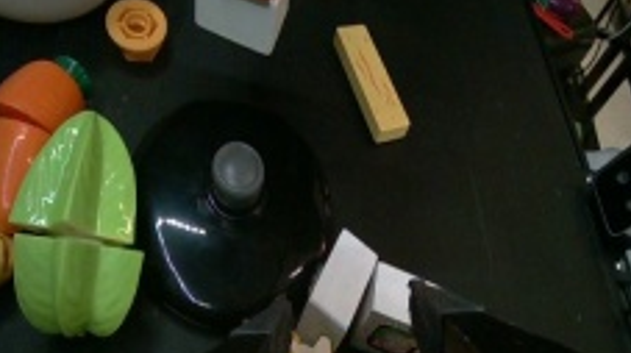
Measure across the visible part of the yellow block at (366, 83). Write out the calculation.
Real size ≈ 2.8 cm
Endpoints: (354, 89), (387, 75)
Size in pixels = sqrt((387 - 354)^2 + (89 - 75)^2) = 36 px
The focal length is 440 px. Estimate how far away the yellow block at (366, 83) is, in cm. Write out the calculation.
Depth = focal length * real size / size in pixels = 440 * 2.8 / 36 = 34.2 cm
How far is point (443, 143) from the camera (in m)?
0.33
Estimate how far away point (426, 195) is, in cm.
30.8
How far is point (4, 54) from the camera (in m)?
0.25
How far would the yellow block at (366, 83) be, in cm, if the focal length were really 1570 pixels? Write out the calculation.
Depth = focal length * real size / size in pixels = 1570 * 2.8 / 36 = 122.1 cm
